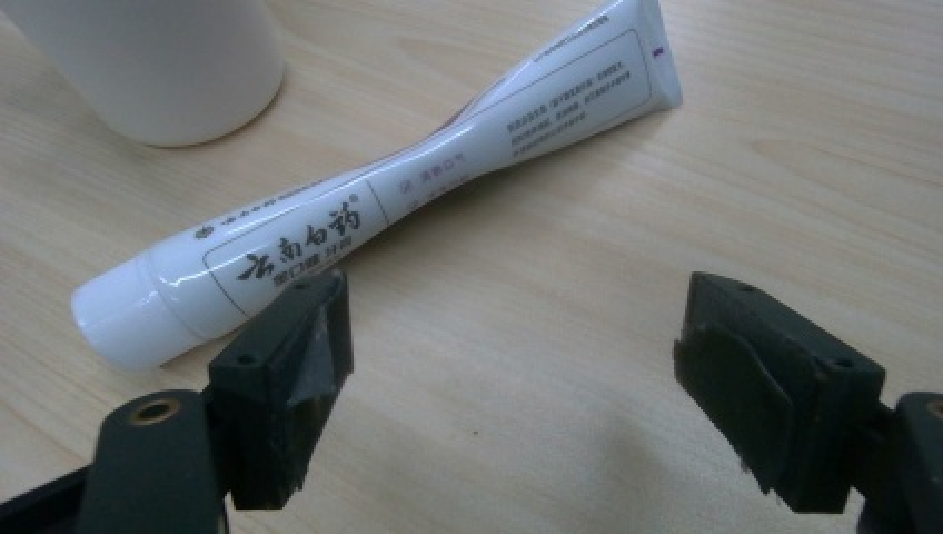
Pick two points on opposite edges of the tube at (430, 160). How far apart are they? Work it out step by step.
Physical size ≈ 19.4 cm
Endpoints: (85, 335), (666, 41)
Size in pixels = √((666 - 85)² + (335 - 41)²) = 651 px
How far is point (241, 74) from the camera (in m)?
0.168
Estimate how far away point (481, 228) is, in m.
0.156
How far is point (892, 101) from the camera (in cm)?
18.2
